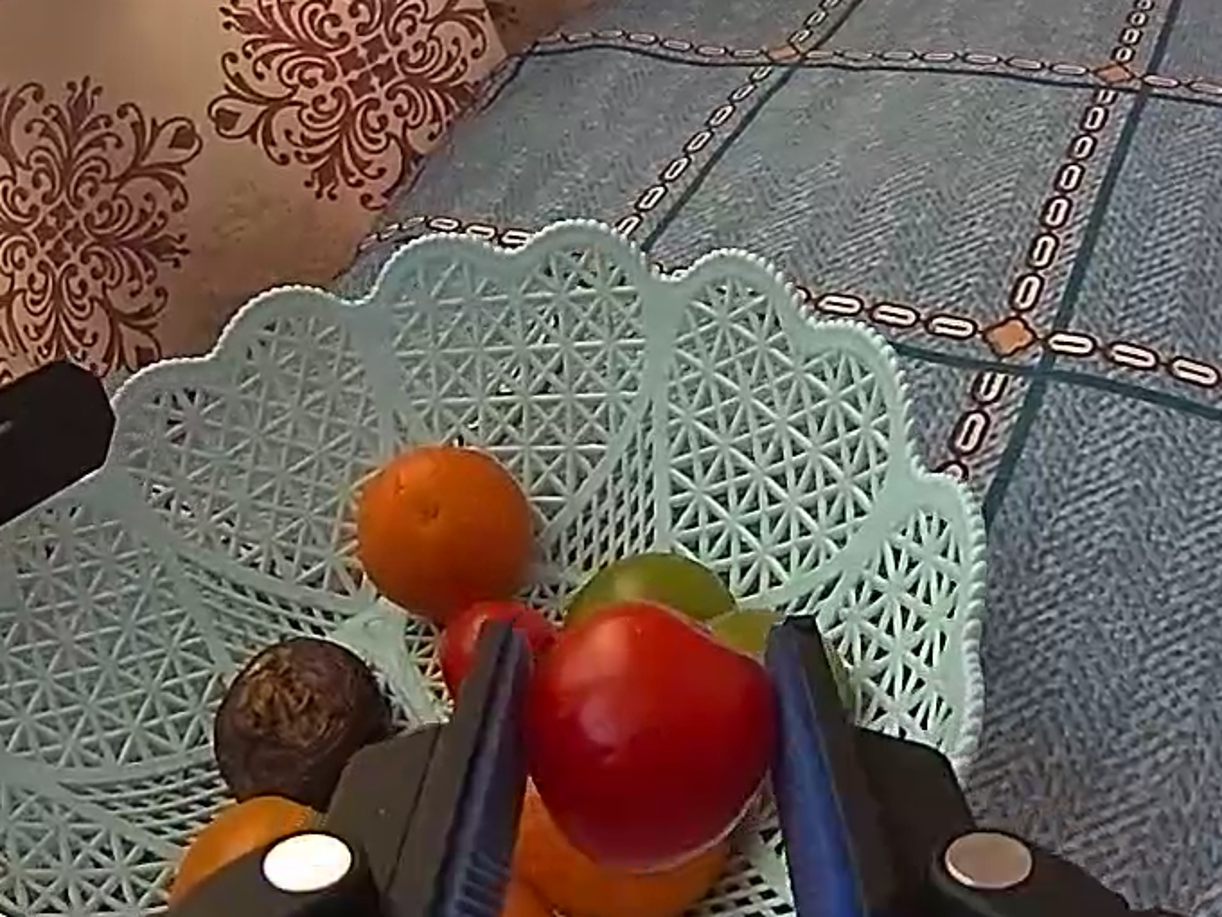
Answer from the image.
- With only leftward moves allowed in the camera's view, which of the dark wrinkled fruit seen at x=301, y=705 or the larger red fruit seen at x=651, y=729 should be moved to close the gap between them?
- the larger red fruit
- Someone ordered these by distance from the lens, farthest first: the larger red fruit seen at x=651, y=729, then the dark wrinkled fruit seen at x=301, y=705. Is that correct or wrong?
- wrong
- Which way should the dark wrinkled fruit seen at x=301, y=705 be pushed to move it toward the nearest side edge of the photo, left or right?
- left
